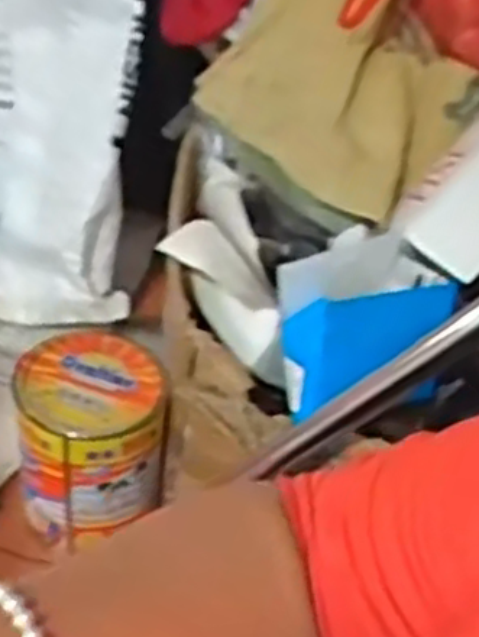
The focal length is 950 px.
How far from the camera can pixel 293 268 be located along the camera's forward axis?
0.891 meters

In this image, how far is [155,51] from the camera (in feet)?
3.909

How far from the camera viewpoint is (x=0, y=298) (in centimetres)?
126.2

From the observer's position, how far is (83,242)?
113.3 cm

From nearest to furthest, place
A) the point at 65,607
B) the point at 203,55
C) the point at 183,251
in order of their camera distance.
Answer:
the point at 65,607 < the point at 183,251 < the point at 203,55

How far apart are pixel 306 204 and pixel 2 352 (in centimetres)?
44.2

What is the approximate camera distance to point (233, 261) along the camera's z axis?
35.43 inches

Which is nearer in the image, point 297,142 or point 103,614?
point 103,614

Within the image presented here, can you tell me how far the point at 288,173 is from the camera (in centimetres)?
107.2

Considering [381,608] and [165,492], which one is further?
[165,492]

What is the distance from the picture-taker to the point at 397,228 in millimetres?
892

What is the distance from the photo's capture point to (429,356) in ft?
2.363

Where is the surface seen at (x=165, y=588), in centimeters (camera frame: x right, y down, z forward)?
(-2.1, 7.8, 26.4)

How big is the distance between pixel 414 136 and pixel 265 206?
165 millimetres

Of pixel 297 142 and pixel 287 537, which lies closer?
pixel 287 537

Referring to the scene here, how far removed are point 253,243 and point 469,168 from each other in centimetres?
20.5

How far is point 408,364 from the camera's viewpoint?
0.727m

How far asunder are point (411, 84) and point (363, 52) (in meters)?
0.064

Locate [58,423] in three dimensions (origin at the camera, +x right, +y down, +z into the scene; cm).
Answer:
(-17.2, 9.9, 88.9)

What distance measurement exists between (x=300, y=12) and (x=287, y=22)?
2.0 cm

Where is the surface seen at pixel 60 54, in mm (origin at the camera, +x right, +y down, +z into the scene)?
(-217, -311, 1194)

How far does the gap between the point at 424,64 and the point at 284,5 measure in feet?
0.572

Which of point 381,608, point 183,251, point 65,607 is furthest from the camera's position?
point 183,251
